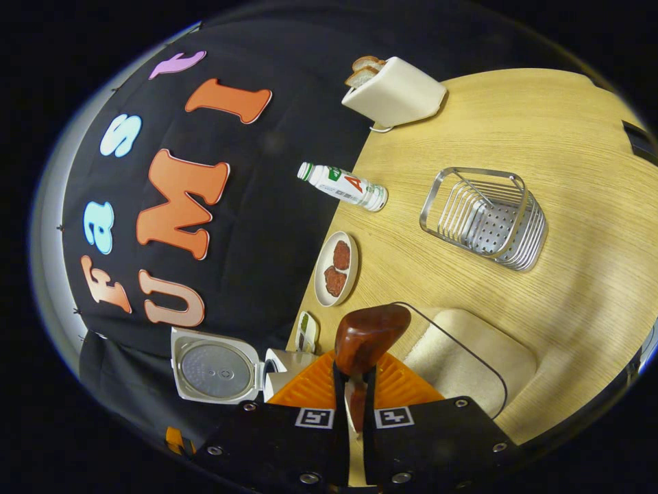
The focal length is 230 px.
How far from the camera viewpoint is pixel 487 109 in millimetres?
214

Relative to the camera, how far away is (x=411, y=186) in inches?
14.76

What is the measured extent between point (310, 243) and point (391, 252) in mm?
449

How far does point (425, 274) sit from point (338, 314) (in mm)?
285

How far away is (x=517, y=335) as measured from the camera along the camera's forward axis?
0.460 ft

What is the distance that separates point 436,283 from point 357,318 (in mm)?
241

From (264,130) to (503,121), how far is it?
2.105 feet

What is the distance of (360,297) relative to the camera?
44.0cm

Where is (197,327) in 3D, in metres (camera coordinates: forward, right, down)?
(0.788, -0.603, 0.399)

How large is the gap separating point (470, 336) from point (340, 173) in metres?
0.365

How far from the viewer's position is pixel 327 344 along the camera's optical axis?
0.522 meters

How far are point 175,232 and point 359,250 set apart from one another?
62.5cm

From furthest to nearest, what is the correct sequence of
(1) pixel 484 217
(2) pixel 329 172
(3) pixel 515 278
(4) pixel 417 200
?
(2) pixel 329 172
(4) pixel 417 200
(1) pixel 484 217
(3) pixel 515 278

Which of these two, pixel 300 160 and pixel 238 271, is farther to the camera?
pixel 238 271

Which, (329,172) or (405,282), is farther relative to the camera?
(329,172)

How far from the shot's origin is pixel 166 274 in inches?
25.95

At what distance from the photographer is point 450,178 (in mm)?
290

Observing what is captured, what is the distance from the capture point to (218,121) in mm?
522

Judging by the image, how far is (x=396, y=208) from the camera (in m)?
0.406

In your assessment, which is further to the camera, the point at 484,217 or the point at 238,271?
the point at 238,271

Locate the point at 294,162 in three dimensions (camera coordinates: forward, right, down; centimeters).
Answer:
(65.9, -11.9, -31.3)

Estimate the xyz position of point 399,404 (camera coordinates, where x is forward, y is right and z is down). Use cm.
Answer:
(6.5, 2.7, 7.5)

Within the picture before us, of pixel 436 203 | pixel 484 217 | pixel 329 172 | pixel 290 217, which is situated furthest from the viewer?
pixel 290 217
